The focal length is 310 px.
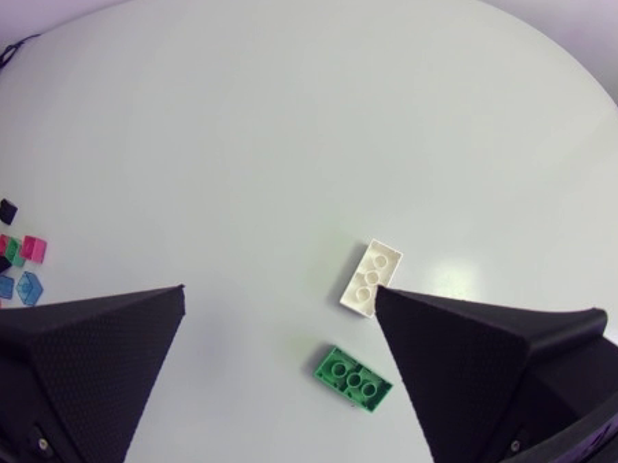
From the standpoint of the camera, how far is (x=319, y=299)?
282 millimetres

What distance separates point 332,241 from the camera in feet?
0.974

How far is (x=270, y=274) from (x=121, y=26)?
56.7 cm

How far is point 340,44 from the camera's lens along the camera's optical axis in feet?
1.229

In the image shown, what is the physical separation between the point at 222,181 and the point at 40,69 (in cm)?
59.3

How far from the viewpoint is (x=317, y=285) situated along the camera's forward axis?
0.286 metres

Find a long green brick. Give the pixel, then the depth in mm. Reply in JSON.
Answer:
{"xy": [354, 382], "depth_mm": 244}

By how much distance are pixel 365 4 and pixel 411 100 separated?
0.717 feet

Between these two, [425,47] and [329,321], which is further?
[425,47]

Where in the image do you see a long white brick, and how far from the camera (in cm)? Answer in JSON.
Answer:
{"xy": [372, 274], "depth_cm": 26.9}

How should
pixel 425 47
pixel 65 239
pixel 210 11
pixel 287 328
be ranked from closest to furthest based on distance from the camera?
pixel 287 328 → pixel 65 239 → pixel 425 47 → pixel 210 11

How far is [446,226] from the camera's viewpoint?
29.8 cm

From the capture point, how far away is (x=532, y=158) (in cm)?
31.8

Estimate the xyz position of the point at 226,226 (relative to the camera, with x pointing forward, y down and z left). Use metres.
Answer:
(0.304, -0.004, 0.082)

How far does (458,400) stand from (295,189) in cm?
26.8

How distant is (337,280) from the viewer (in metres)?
0.287

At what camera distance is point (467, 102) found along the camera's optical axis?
0.342m

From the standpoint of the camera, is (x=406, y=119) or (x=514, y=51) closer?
(x=406, y=119)

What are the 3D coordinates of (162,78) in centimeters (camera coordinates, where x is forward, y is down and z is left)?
(37.1, -21.7, 20.7)
